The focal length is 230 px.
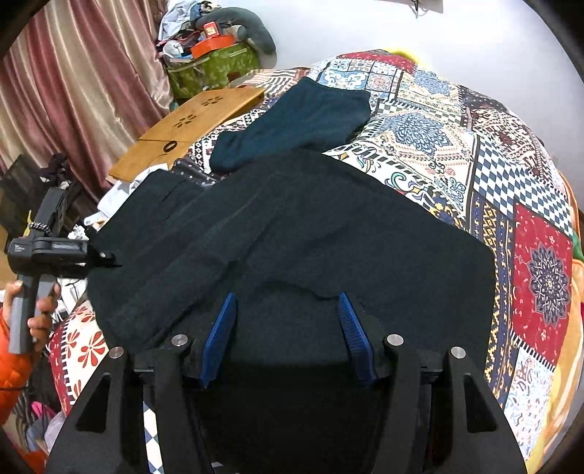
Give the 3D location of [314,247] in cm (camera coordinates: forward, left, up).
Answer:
(14.6, -1.8, -0.3)

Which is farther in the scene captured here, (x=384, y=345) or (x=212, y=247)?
(x=212, y=247)

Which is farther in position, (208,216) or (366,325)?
(208,216)

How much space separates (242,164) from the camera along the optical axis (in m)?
0.340

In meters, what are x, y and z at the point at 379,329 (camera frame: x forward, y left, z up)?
(0.083, -0.038, -0.035)

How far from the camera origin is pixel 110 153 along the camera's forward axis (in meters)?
1.052

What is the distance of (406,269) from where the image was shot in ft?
0.418

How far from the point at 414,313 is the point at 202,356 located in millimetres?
112

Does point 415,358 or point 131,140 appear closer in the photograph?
point 415,358

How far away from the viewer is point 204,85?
3.834ft

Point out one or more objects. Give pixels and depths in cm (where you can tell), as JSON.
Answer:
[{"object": "pants", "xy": [292, 233], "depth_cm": 15.3}, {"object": "bed", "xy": [511, 219]}]

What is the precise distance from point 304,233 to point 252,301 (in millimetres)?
56

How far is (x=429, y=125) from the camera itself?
25.4 cm

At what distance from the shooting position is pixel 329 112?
378 millimetres

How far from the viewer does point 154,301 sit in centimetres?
14.5

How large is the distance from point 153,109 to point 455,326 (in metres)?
1.786

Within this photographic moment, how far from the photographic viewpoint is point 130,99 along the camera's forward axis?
101.1 cm

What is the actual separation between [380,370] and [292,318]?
66 millimetres
